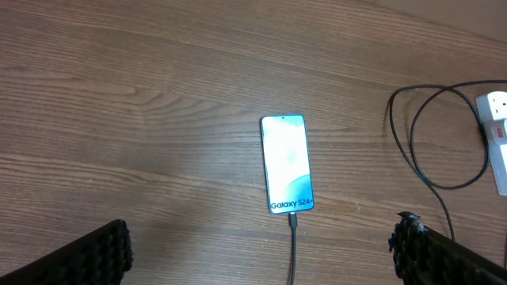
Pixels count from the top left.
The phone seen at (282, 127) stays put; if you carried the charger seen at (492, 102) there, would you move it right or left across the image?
left
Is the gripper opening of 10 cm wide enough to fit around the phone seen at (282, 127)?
yes
